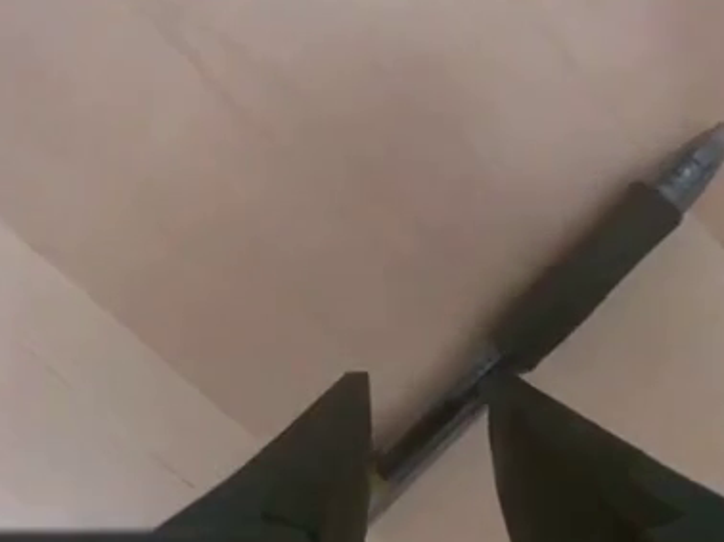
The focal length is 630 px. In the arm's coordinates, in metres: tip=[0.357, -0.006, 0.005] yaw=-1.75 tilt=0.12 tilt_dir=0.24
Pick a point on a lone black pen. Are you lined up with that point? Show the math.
Lone black pen: pixel (565, 309)
Going straight down, the gripper lands at: (437, 379)
Error right in the image ≈ 0.024 m
Error up in the image ≈ 0.015 m
Image right, in the arm's axes = (cos(yaw), sin(yaw)) = (cos(-1.75), sin(-1.75)) = (-0.178, -0.984)
Image up, in the arm's axes = (-sin(yaw), cos(yaw)) = (0.984, -0.178)
Move = error right × image right + error up × image up = 0.024 × (-0.178, -0.984) + 0.015 × (0.984, -0.178) = (0.010, -0.026) m
Target = tip + move = (0.357, -0.006) + (0.010, -0.026) = (0.367, -0.032) m
Length of the move = √(0.010² + (-0.026)²) = 0.028 m
Lined up (within 0.02 m)? 0.028 ≥ 0.02, so no
